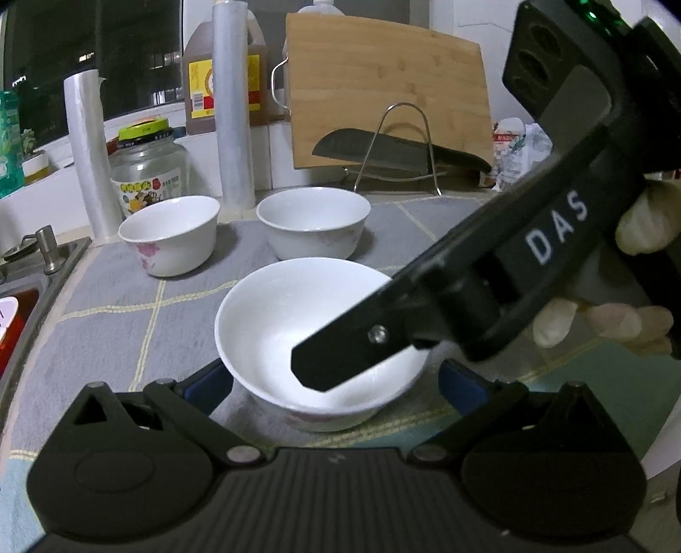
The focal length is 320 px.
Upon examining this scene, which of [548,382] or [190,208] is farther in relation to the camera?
[190,208]

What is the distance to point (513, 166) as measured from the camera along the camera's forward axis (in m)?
0.52

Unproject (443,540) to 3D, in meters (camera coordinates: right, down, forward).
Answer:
(0.015, 0.039, 0.034)

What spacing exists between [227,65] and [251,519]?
1.397ft

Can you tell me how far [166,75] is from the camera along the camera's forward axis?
436 millimetres

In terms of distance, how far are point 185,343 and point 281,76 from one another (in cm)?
41.0

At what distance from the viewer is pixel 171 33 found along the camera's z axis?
0.39m

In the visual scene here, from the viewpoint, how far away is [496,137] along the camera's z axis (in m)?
0.53

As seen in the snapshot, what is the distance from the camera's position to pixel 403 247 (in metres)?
0.35

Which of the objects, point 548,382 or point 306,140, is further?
point 306,140

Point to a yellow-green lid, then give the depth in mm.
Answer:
[144, 128], 306 mm

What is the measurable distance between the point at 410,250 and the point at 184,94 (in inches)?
16.28

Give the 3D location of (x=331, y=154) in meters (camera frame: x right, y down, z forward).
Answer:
(-0.014, -0.169, 0.410)

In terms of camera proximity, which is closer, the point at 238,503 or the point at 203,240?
the point at 238,503

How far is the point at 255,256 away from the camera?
32.4 centimetres

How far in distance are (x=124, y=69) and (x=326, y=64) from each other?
1.324ft

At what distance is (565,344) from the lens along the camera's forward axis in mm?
221

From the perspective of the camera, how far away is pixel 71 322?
0.23m

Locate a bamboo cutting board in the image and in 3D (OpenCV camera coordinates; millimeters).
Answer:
(383, 85), at (61, -287, 409)

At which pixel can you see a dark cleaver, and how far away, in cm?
[383, 147], 42.2 cm

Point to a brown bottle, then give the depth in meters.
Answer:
(204, 72), 0.377 meters
